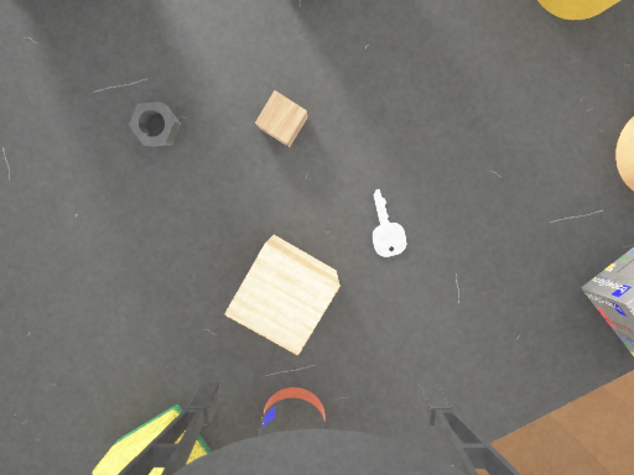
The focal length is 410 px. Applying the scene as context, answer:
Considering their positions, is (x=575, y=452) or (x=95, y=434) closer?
(x=95, y=434)

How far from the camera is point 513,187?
280 mm

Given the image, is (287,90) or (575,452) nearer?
(287,90)

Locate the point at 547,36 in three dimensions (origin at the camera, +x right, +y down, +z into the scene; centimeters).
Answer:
(15.2, -13.2, 26.8)

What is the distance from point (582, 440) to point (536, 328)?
52.0 cm

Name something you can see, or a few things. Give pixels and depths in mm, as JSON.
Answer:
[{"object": "block", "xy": [284, 295], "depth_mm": 239}, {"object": "nut", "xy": [144, 118], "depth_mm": 267}, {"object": "cube", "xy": [281, 119], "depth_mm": 251}, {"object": "key", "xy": [386, 231], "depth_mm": 280}]

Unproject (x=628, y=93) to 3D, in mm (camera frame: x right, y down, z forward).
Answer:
(208, -96, 273)

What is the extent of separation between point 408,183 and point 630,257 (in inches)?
6.25

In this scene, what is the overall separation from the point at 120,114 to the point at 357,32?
166 millimetres

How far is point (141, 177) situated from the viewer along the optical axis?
27.8 centimetres

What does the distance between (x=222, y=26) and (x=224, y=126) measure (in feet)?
0.210

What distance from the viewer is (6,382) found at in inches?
11.63

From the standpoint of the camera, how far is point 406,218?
0.282 meters

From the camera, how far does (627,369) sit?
29.5 centimetres

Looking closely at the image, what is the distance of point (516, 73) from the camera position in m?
0.271

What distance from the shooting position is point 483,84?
272 millimetres

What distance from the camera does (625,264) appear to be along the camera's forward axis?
27.5 centimetres
